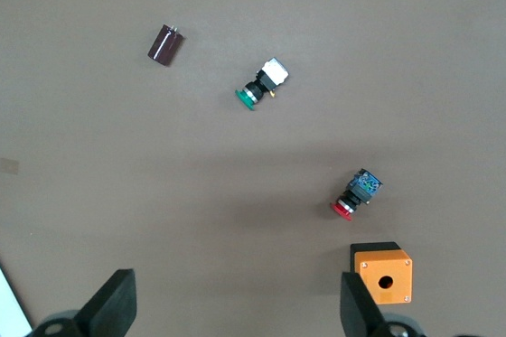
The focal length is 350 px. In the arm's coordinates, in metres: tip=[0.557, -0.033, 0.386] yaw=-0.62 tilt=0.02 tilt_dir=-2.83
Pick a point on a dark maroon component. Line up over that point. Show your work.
Dark maroon component: at (166, 44)
Going straight down, the gripper lands at: (258, 157)
Gap right in the image ≈ -0.127 m
Gap up in the image ≈ 0.168 m
Image right, in the arm's axes = (cos(yaw), sin(yaw)) = (cos(-0.62), sin(-0.62)) = (0.814, -0.581)
Image up, in the arm's axes = (-sin(yaw), cos(yaw)) = (0.581, 0.814)
Move = gap right × image right + gap up × image up = -0.127 × (0.814, -0.581) + 0.168 × (0.581, 0.814) = (-0.006, 0.211) m
New position = tip + move = (0.557, -0.033) + (-0.006, 0.211) = (0.551, 0.178) m
Length of the move = √((-0.006)² + 0.211²) = 0.211 m
Lined up to begin with (within 0.02 m)? 0.211 ≥ 0.02, so no
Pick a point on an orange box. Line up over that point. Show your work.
Orange box: at (383, 266)
Going straight down, the gripper lands at: (258, 157)
Gap right in the image ≈ 0.183 m
Gap up in the image ≈ -0.155 m
Image right, in the arm's axes = (cos(yaw), sin(yaw)) = (cos(-0.62), sin(-0.62)) = (0.814, -0.581)
Image up, in the arm's axes = (-sin(yaw), cos(yaw)) = (0.581, 0.814)
Move = gap right × image right + gap up × image up = 0.183 × (0.814, -0.581) + (-0.155) × (0.581, 0.814) = (0.059, -0.232) m
New position = tip + move = (0.557, -0.033) + (0.059, -0.232) = (0.616, -0.265) m
Length of the move = √(0.059² + (-0.232)²) = 0.239 m
Lined up to begin with (within 0.02 m)? 0.239 ≥ 0.02, so no
